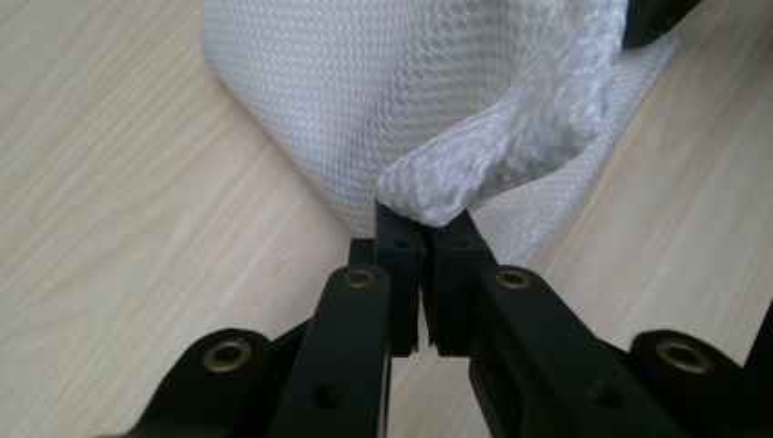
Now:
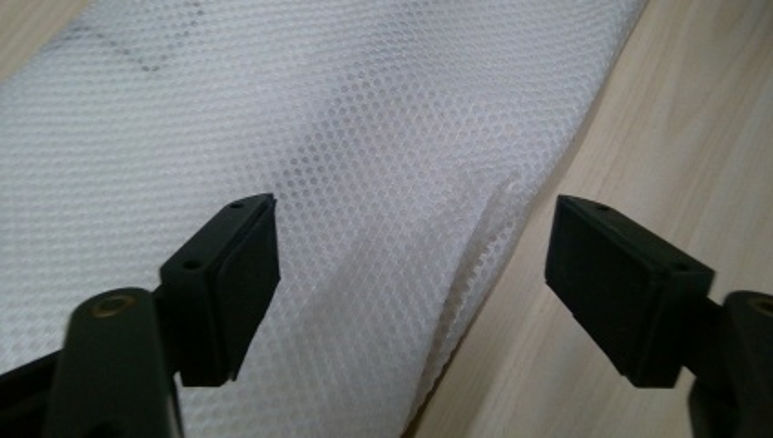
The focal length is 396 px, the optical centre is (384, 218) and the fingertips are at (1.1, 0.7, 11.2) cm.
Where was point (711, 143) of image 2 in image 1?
[695, 164]
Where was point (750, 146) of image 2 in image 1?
[727, 169]
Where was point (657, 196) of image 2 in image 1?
[648, 200]
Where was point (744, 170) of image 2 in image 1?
[722, 187]
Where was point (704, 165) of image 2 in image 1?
[688, 180]
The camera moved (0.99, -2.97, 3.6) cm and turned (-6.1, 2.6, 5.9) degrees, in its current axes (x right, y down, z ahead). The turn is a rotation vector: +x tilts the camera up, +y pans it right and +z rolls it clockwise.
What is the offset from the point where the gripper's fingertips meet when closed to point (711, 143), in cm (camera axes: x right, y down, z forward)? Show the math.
Match in image 1: (695, 164)
Lens distortion: small
Corrected for the turn = (695, 164) rotated by (6.1, -2.6, -5.9) degrees = (665, 92)
Shift in y = 92 - 143 = -51 px
Pixels from centre = 92 - 218 = -126 px
Depth = (focal length * move down - pixels from centre * move ahead) / shift = (396 * (-2.97) - (-126) * 3.6) / (-51) = (-1176.12 - (-453.6)) / (-51) = -722.52 / (-51) = 14.2 cm
Right of the camera: about 11.9 cm
Down from the camera: about -2.7 cm
From the fingertips = (right, down, depth) - fingertips = (11.9, -2.7, 14.2) - (1.1, 0.7, 11.2) = (10.8, -3.4, 3.0) cm
If I closed now, would that point be between the fingertips? no
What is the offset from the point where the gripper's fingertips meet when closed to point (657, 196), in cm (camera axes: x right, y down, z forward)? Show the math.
Match in image 1: (648, 200)
Lens distortion: small
Corrected for the turn = (648, 200) rotated by (6.1, -2.6, -5.9) degrees = (621, 133)
Shift in y = 133 - 196 = -63 px
Pixels from centre = 133 - 218 = -85 px
Depth = (focal length * move down - pixels from centre * move ahead) / shift = (396 * (-2.97) - (-85) * 3.6) / (-63) = (-1176.12 - (-306)) / (-63) = -870.12 / (-63) = 13.8 cm
Right of the camera = (x - centre x) * depth / focal length = (657 - 384) * 13.8 / 396 = 9.5 cm
Down from the camera = (y - centre y) * depth / focal length = (196 - 218) * 13.8 / 396 = -0.8 cm
From the fingertips = (right, down, depth) - fingertips = (9.5, -0.8, 13.8) - (1.1, 0.7, 11.2) = (8.4, -1.5, 2.6) cm
If I closed now, would that point be between the fingertips? no
